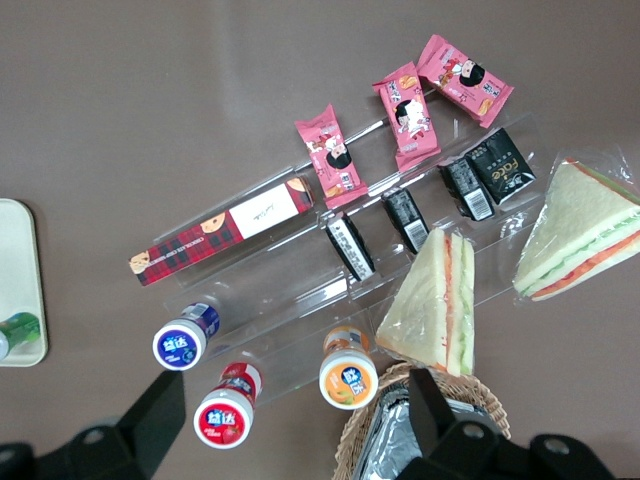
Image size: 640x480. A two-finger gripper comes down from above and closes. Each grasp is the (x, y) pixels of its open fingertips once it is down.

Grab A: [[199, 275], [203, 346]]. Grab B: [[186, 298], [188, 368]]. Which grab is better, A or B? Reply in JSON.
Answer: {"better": "B", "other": "finger_hits_object"}

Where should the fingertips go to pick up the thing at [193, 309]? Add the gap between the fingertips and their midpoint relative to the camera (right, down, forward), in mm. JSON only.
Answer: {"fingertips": [[164, 314], [212, 357]], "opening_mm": 76, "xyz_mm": [-161, 113, 454]}

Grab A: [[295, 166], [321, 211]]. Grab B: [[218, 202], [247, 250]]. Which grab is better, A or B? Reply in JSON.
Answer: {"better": "B", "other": "off_balance"}

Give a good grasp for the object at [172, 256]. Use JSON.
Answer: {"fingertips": [[215, 208], [238, 251]]}

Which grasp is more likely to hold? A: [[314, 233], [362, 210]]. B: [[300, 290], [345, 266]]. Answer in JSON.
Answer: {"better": "A", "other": "finger_hits_object"}

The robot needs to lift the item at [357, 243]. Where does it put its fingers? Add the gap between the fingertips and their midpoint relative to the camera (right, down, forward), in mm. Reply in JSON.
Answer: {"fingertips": [[331, 256], [370, 234]], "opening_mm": 53, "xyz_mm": [31, 6, 460]}

